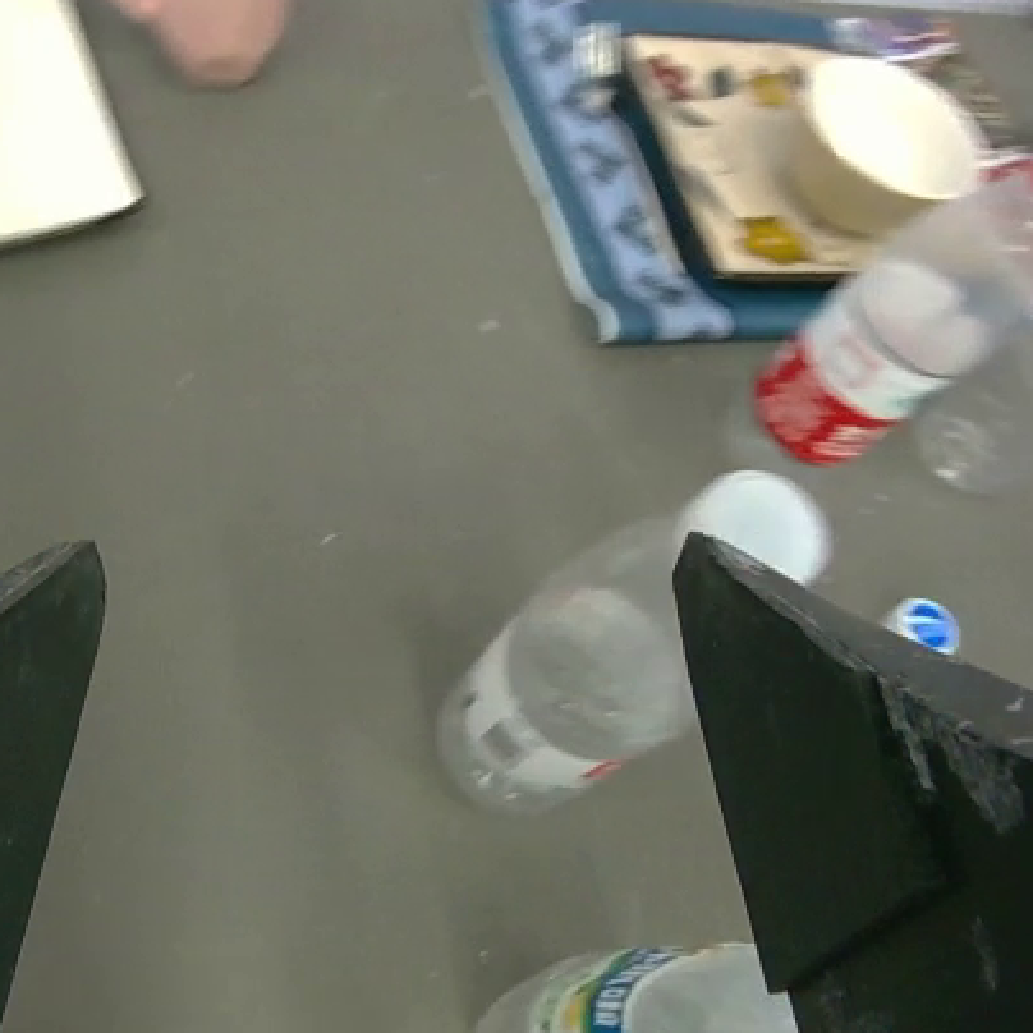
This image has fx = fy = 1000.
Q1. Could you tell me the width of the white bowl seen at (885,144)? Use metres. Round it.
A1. Something like 0.11 metres.

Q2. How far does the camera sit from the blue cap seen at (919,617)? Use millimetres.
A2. That's 500 millimetres.

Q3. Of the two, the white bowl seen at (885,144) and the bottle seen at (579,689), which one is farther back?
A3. The white bowl is farther.

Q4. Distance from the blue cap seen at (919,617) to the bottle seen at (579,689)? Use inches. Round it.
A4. ~11 inches

